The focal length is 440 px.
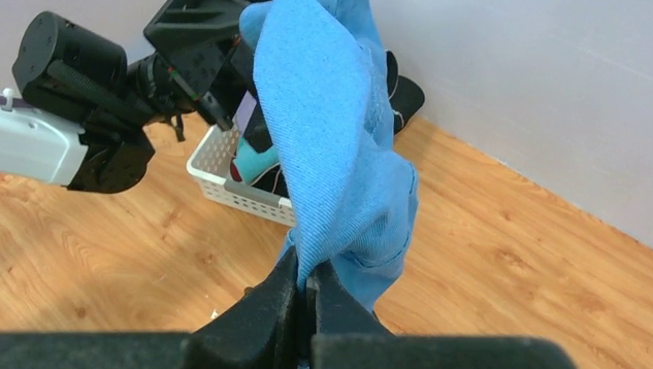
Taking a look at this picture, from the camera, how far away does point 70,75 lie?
0.328 meters

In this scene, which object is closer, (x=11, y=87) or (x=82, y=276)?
(x=82, y=276)

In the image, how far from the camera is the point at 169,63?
0.315m

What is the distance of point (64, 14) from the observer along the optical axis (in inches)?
28.80

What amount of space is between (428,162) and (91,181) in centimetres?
50.3

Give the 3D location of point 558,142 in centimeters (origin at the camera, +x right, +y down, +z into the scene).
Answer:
(33.4, -6.0, 63.7)

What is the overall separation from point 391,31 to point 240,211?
36.9 centimetres

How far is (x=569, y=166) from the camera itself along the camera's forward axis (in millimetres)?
649

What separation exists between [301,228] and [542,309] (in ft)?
1.887

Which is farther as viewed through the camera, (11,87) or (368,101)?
(11,87)

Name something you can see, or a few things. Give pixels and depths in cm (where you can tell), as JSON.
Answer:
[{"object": "black hat", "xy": [403, 90], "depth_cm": 67.3}, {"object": "white basket", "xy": [223, 177]}]

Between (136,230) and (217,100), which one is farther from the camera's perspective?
(136,230)

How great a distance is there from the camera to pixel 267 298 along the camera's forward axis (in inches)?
3.83

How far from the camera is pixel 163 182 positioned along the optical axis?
2.271 feet

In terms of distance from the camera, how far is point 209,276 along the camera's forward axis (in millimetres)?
601

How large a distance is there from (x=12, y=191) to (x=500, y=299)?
0.739 meters

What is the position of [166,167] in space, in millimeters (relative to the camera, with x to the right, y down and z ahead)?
(-256, -27, 711)

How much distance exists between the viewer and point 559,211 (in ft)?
2.216
